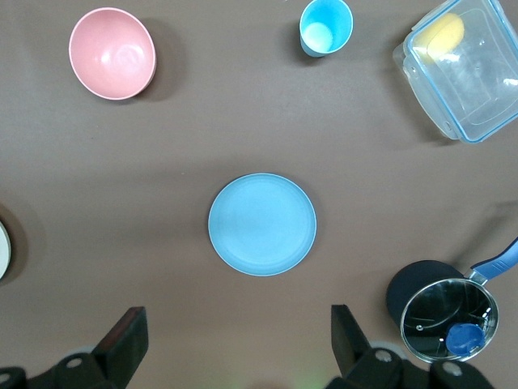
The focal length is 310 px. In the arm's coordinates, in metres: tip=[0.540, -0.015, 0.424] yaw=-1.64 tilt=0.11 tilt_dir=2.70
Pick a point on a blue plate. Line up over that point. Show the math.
Blue plate: pixel (261, 216)
Spot straight below the gripper: (262, 177)
Offset right in the image: about -0.001 m
Offset up in the image: about -0.076 m
Image right, in the arm's axes = (cos(yaw), sin(yaw)) = (cos(-1.64), sin(-1.64)) = (-0.069, -0.998)
Image up, in the arm's axes = (-sin(yaw), cos(yaw)) = (0.998, -0.069)
Move = offset right * image right + offset up * image up = -0.001 * (-0.069, -0.998) + (-0.076) * (0.998, -0.069) = (-0.076, 0.006) m
Target = tip + move = (0.540, -0.015) + (-0.076, 0.006) = (0.464, -0.009) m
Distance to move = sqrt((-0.076)^2 + 0.006^2) = 0.076 m
Lined up already (within 0.02 m)? 0.076 >= 0.02, so no
